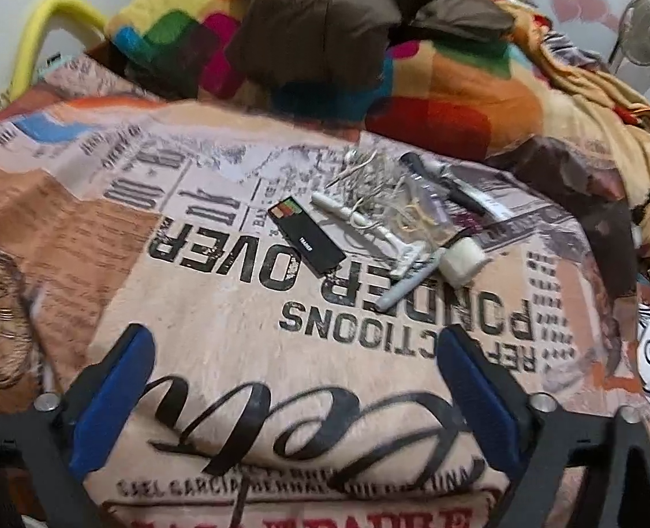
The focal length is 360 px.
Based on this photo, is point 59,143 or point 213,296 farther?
point 59,143

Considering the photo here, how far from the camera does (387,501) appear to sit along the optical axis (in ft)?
0.662

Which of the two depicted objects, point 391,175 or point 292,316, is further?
point 391,175

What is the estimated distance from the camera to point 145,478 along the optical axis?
0.625ft

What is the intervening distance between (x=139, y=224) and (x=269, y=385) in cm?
17.1

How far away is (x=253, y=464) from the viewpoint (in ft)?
0.658

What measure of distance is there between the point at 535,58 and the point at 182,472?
0.806m

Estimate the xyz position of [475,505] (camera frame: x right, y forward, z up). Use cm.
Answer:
(11.1, 19.5, -17.6)

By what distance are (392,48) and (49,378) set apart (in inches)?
21.40

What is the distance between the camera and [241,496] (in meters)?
0.206

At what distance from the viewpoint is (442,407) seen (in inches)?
8.72

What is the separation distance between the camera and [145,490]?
188 mm

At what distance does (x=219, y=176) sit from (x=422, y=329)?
224 millimetres

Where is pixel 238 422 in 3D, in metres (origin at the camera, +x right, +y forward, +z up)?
(-0.051, 0.198, -0.099)

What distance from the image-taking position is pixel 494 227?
1.096 ft

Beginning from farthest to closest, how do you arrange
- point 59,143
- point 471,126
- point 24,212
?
point 471,126 > point 59,143 > point 24,212

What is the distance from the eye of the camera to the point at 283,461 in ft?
0.640
